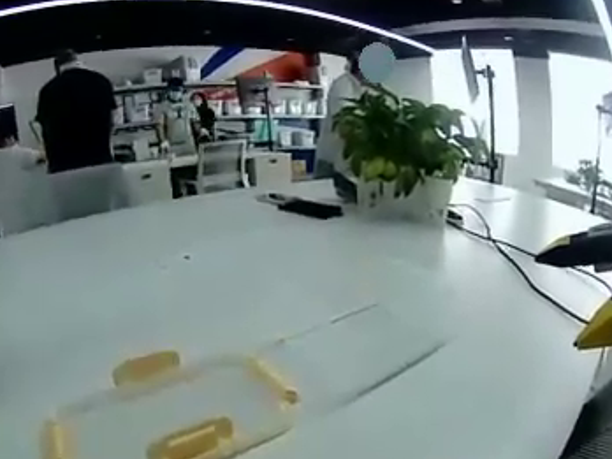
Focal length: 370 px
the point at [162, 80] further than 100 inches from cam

yes

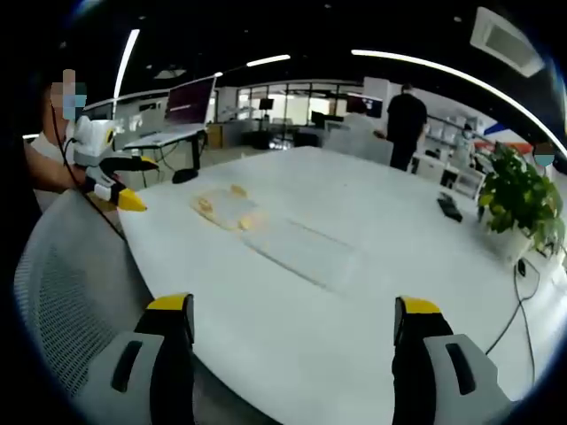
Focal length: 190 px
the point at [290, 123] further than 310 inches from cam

no

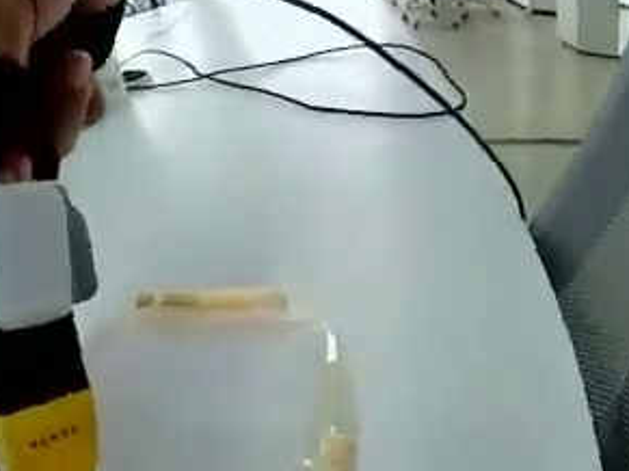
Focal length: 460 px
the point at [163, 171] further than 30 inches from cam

no

